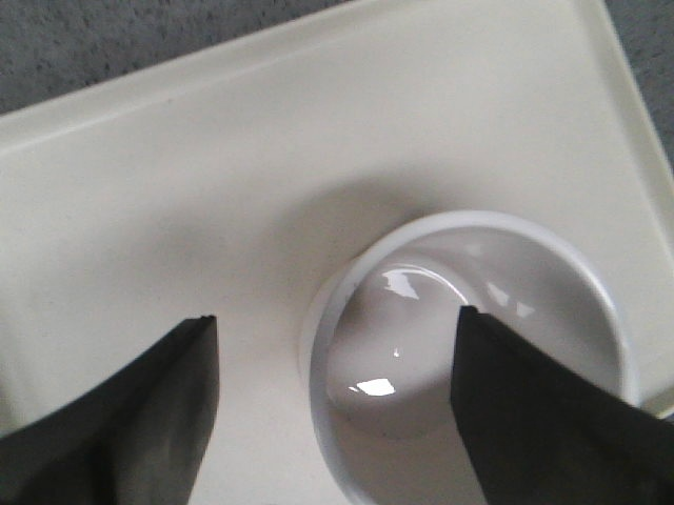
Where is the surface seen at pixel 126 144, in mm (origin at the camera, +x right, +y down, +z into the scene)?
(-86, -34, 212)

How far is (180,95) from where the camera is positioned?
21.5 cm

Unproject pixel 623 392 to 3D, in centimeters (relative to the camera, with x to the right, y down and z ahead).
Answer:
(8.7, 5.0, 15.9)

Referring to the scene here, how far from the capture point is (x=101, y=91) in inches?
8.25

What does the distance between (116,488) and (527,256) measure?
146 mm

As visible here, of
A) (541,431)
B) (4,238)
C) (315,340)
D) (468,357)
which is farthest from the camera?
(4,238)

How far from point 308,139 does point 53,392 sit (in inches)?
5.61

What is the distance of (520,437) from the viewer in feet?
0.290

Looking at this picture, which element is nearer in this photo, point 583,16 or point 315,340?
point 315,340

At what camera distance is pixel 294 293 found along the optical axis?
0.218 meters

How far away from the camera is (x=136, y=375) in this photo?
8.8 cm

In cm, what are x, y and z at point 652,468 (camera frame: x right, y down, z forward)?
(3.7, 2.8, 6.1)

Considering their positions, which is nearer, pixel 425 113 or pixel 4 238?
pixel 4 238

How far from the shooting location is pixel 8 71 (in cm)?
20.9

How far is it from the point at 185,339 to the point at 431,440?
5.95 inches

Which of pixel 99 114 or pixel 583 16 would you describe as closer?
pixel 99 114

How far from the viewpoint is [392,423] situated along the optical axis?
21.8 cm

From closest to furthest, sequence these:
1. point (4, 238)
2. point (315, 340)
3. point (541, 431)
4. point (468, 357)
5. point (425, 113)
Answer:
point (541, 431) → point (468, 357) → point (315, 340) → point (4, 238) → point (425, 113)

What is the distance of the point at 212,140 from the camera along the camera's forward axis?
0.714ft

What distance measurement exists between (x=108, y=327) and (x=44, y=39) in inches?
4.73

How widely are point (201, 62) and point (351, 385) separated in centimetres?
14.9

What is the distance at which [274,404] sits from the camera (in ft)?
0.695

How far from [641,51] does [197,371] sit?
0.859 feet
